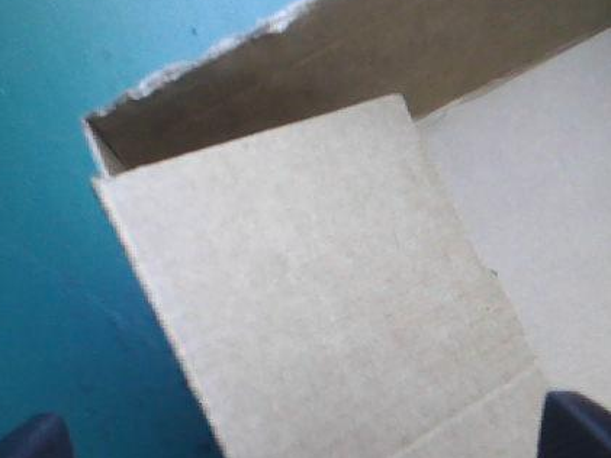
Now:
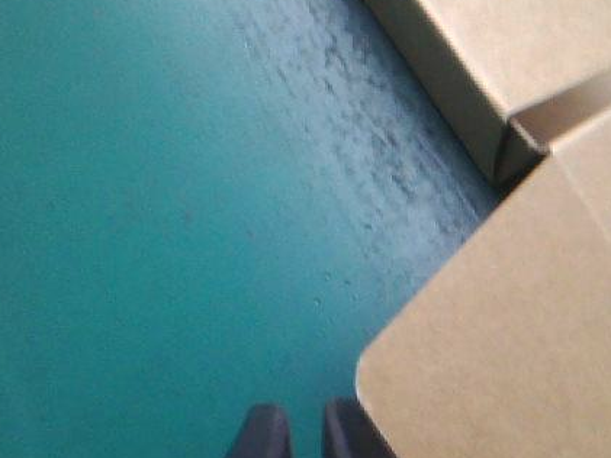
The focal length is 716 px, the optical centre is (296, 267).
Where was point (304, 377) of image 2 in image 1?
out of view
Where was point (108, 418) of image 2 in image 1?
out of view
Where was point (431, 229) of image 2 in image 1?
out of view
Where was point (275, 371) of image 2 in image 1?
out of view
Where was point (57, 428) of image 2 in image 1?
out of view
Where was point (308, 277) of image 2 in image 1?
out of view
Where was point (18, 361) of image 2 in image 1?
out of view
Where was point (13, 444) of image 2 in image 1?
out of view
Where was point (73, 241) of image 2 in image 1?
out of view
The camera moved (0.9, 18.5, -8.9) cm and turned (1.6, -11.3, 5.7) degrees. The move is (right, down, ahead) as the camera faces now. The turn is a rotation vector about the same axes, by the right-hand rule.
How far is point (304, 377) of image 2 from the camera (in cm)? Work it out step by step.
Match in image 1: out of view, so can't triangulate
Estimated depth ≈ 33.5 cm
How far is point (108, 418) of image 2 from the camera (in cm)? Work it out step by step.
Match in image 1: out of view, so can't triangulate
Estimated depth ≈ 35.5 cm
